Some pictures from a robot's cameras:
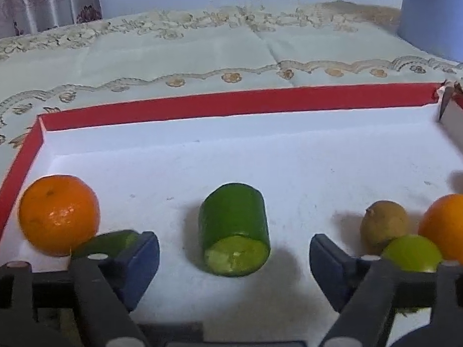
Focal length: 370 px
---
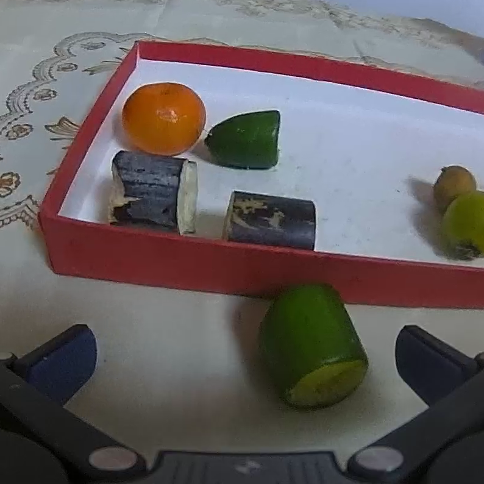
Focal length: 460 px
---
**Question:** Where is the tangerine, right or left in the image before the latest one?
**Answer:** left

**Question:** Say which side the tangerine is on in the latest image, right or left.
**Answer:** left

